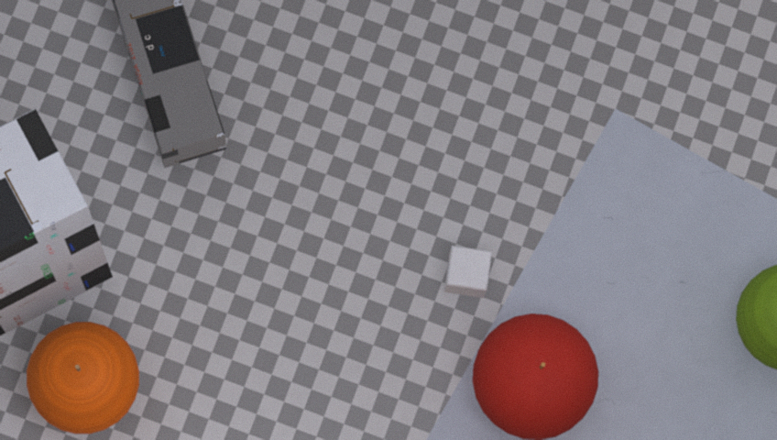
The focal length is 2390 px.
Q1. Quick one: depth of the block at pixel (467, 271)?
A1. About 1.49 m.

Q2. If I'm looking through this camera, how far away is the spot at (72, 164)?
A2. About 1.52 m.

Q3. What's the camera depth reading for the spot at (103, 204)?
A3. About 1.52 m.

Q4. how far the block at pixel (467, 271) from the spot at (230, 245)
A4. About 0.15 m.

